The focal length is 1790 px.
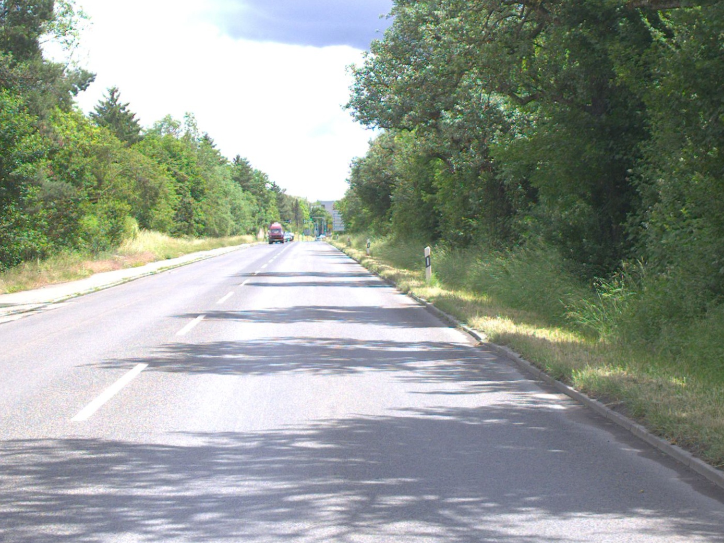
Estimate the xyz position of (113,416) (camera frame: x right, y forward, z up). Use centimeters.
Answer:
(-204, 1468, -119)

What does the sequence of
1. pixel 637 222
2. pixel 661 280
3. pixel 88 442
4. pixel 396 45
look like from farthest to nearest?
pixel 396 45
pixel 637 222
pixel 661 280
pixel 88 442

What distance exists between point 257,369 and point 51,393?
3327 millimetres

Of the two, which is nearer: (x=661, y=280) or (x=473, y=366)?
(x=473, y=366)

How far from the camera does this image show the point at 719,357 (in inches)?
768

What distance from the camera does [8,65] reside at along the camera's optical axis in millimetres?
54216

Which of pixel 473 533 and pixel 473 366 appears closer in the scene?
pixel 473 533

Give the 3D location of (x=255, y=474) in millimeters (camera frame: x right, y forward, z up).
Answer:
(-664, 11162, -1263)

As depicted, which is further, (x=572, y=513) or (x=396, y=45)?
(x=396, y=45)

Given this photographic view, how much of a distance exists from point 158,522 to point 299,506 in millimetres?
877

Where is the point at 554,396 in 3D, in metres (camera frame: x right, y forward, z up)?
(1.79, 16.69, -1.16)

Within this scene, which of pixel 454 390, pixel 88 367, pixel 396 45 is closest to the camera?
pixel 454 390

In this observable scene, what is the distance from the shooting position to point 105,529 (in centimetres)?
919

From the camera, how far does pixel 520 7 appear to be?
1253 inches

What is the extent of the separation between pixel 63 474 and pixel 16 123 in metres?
41.3

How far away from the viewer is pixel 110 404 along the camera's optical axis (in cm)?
1577

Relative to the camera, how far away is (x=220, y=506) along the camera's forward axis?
992 cm

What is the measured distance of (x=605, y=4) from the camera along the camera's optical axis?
29.4 metres

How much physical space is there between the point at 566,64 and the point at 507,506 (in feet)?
76.6

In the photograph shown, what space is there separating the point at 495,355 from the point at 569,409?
263 inches

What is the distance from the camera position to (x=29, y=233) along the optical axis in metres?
57.0

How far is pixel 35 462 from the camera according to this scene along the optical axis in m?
11.8

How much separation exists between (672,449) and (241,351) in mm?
10898
